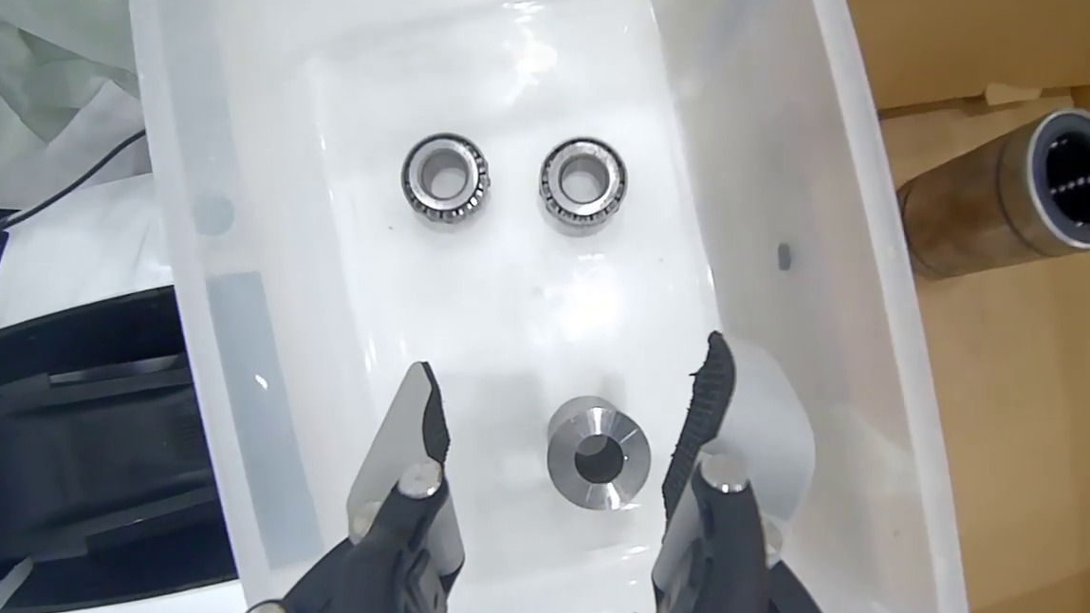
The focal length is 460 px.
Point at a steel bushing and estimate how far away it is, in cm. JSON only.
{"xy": [445, 176], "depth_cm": 20.0}
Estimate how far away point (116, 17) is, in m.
0.339
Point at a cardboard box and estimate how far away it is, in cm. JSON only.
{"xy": [1036, 546], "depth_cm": 21.1}
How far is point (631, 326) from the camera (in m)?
0.212
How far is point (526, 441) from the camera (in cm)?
21.3
